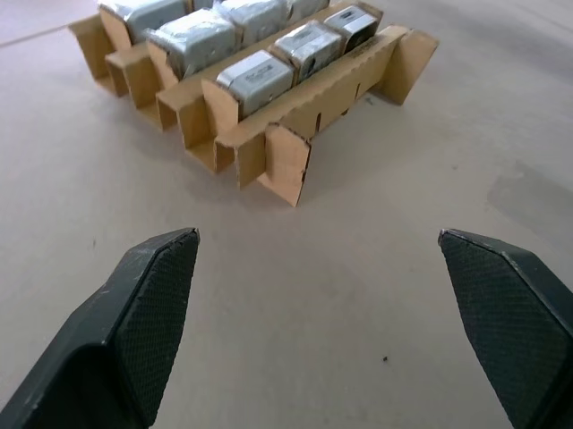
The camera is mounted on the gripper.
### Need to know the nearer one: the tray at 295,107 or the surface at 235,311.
The surface at 235,311.

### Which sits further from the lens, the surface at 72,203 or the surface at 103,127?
The surface at 103,127.

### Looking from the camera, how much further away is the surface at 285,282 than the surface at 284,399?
30mm more distance.

